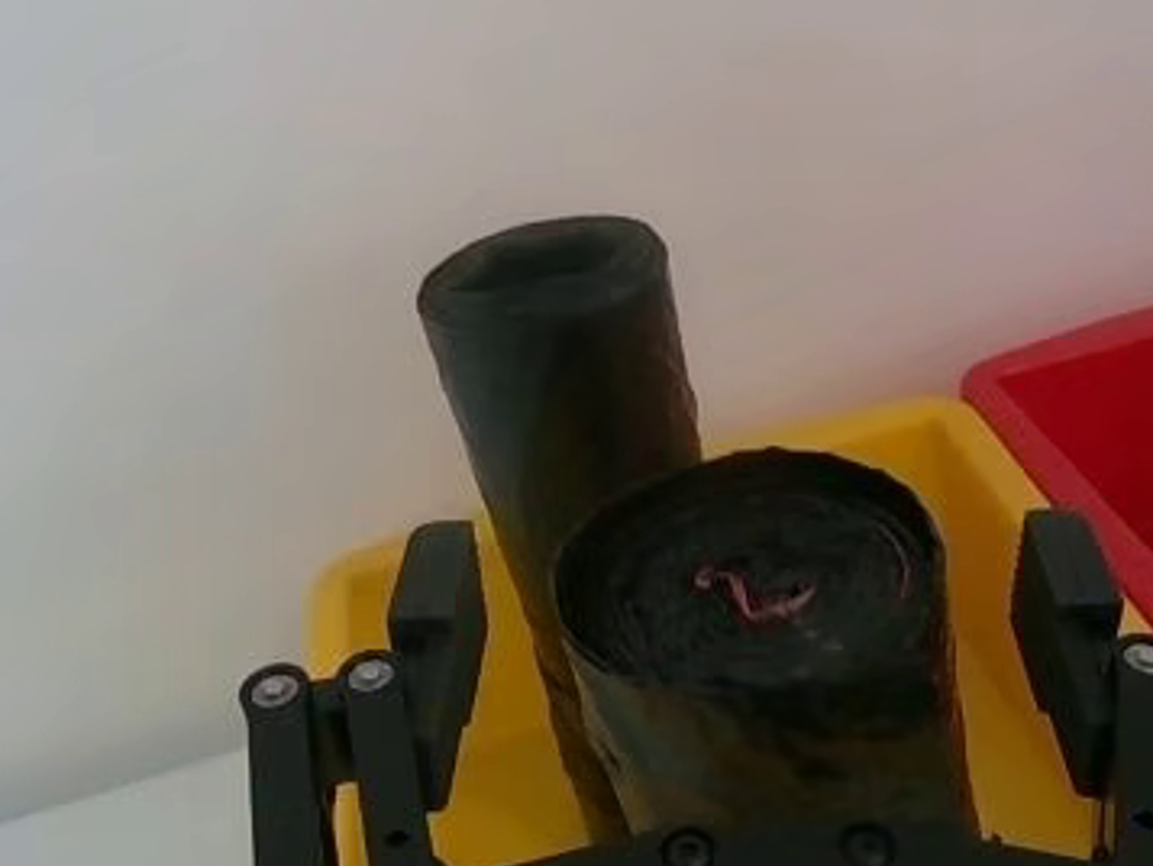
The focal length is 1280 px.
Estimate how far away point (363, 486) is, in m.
0.343
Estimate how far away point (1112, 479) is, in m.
0.384
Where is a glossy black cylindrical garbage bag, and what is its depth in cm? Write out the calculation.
Position in the image: (754, 609)
Endpoints: (574, 664), (946, 624)
Size in pixels = √((946 - 574)² + (664 - 624)²) = 374 px
Physical size ≈ 4.2 cm
Distance = focal length × physical size / size in pixels = 1280 × 4.2 / 374 = 14.4 cm
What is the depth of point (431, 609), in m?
0.160
